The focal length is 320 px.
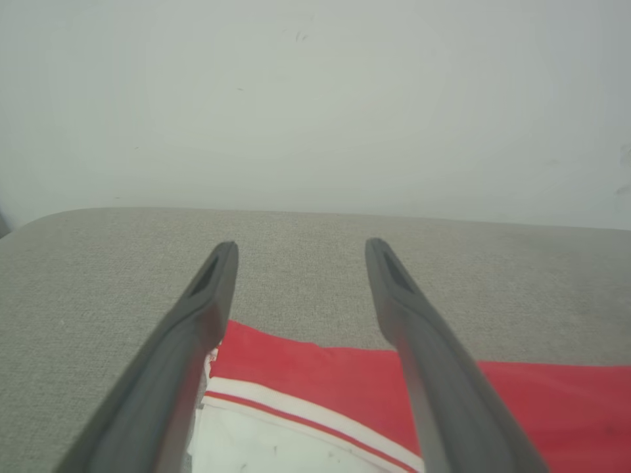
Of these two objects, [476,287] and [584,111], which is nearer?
[476,287]

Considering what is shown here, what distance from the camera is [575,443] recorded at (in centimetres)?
21.3

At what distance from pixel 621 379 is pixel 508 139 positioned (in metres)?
0.52

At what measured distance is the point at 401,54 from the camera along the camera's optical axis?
56.4cm

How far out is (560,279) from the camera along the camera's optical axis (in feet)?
1.23

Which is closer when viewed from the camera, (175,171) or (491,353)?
(491,353)

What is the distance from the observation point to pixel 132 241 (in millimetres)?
405

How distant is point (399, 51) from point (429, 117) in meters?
0.14

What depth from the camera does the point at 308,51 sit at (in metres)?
0.56

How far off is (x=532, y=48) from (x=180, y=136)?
0.69 m

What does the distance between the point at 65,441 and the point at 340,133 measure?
58.6 cm

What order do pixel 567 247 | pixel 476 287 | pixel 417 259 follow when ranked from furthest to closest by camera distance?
pixel 567 247 → pixel 417 259 → pixel 476 287

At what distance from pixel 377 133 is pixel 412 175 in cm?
12.1

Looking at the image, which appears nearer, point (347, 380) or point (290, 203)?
point (347, 380)

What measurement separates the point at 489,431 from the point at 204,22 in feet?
2.18

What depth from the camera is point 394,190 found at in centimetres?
69.3

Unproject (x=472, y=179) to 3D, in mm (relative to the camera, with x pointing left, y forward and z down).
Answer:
(-339, 683, -125)

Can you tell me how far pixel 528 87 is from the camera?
0.59 meters

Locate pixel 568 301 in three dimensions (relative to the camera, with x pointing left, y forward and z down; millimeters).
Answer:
(-273, 339, 70)

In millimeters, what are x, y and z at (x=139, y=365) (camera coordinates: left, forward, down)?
(35, 63, 25)

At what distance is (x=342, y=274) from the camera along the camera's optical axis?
14.19 inches

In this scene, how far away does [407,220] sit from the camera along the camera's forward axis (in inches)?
20.01

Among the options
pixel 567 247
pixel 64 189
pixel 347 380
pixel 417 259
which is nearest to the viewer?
pixel 347 380
